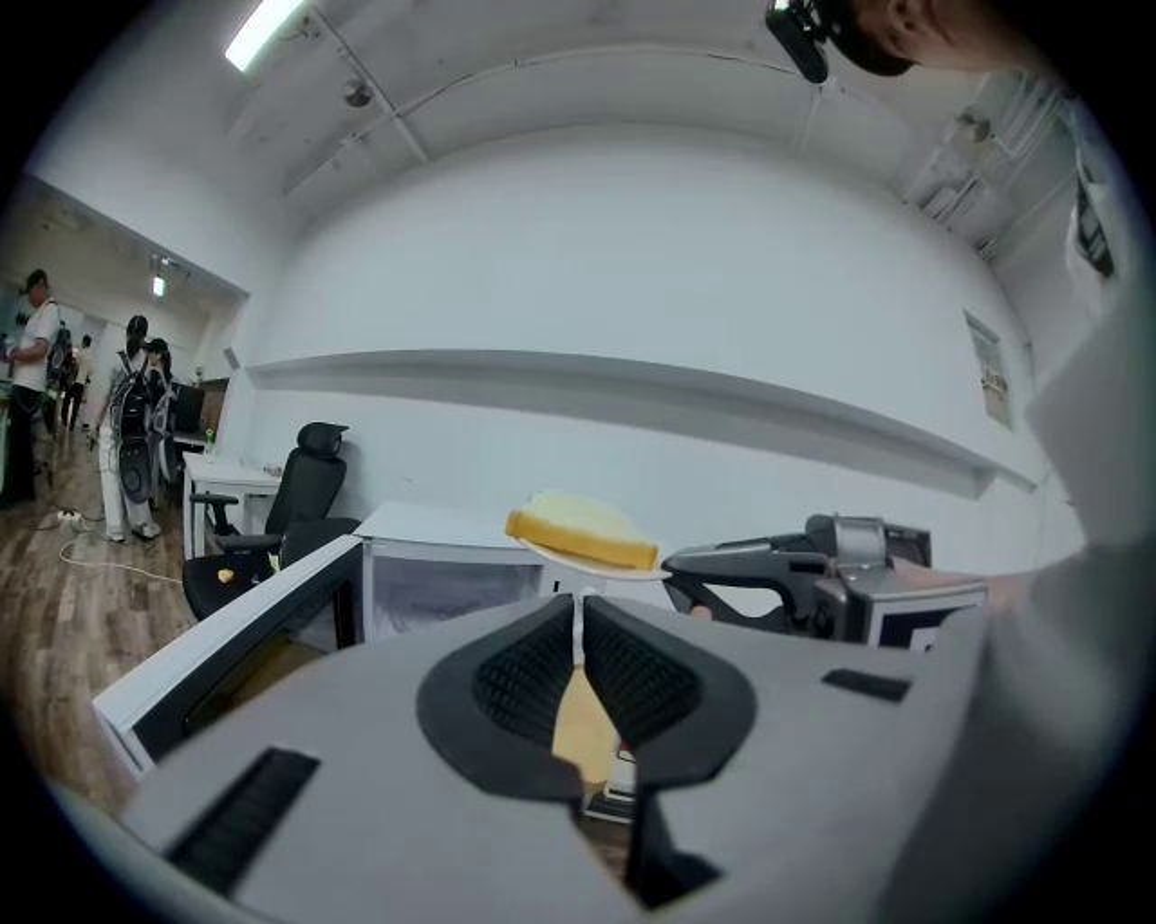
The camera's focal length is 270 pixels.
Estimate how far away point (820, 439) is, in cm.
77.3
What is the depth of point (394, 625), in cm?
42.5
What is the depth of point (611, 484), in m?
0.899
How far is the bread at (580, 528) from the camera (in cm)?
19.2
